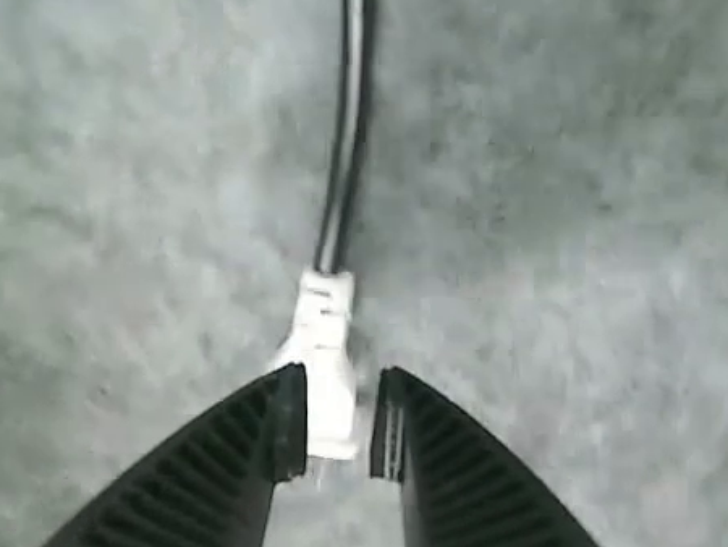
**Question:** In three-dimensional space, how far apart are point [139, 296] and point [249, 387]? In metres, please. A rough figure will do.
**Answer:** 0.04 metres.

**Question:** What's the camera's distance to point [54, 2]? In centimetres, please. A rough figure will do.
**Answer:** 12 centimetres.

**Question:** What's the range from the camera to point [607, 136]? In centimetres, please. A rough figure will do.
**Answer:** 13 centimetres.

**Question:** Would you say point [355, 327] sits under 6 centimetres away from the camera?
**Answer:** No.

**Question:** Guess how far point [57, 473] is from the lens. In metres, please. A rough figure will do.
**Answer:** 0.17 metres.

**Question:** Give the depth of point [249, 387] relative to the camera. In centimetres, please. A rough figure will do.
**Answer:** 12 centimetres.

